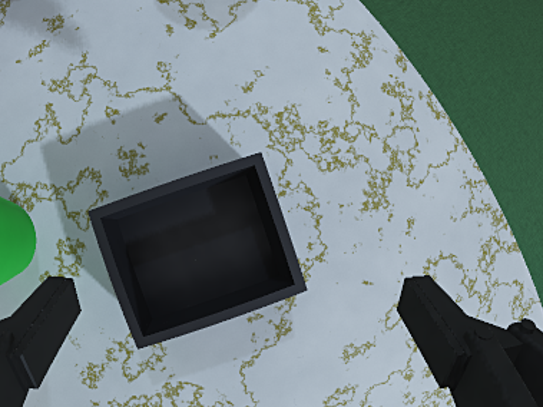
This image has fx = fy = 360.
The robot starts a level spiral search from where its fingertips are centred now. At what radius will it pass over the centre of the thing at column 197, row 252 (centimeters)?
roughly 1.4 centimetres

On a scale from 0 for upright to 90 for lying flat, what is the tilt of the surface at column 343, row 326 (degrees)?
roughly 90°

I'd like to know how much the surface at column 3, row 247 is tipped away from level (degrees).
roughly 85°

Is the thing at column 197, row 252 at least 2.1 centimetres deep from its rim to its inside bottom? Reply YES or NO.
YES

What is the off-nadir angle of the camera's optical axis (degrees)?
roughly 12°

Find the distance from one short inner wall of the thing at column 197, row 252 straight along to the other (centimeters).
roughly 8.3 centimetres

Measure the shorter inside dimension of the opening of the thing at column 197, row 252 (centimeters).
roughly 6.5 centimetres

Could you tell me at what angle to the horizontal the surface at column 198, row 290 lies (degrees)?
roughly 0°

